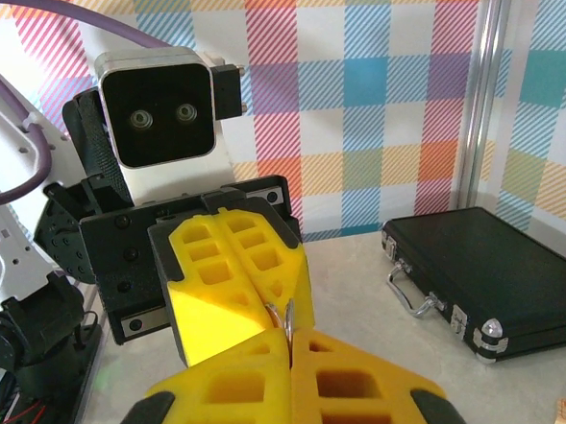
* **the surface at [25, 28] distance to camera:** 58 cm
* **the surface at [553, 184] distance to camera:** 64 cm
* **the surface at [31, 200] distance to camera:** 27 cm
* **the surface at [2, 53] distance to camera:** 59 cm
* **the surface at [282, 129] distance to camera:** 71 cm
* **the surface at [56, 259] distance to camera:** 28 cm
